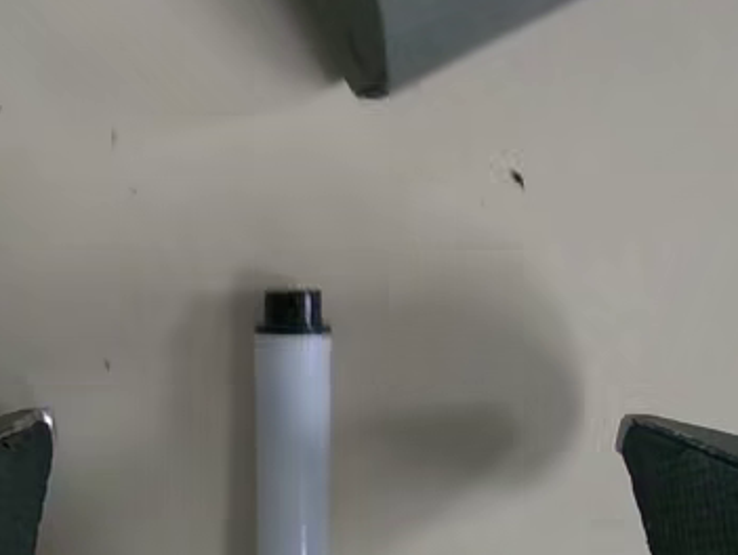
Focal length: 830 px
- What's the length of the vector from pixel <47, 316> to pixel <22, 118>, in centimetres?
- 2.5 cm
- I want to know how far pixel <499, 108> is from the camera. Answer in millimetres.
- 113 mm
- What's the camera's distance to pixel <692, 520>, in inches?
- 3.5 in
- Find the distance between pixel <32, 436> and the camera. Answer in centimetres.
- 8.5 cm
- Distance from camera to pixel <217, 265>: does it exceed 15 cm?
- no
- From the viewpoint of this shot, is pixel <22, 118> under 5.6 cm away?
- no
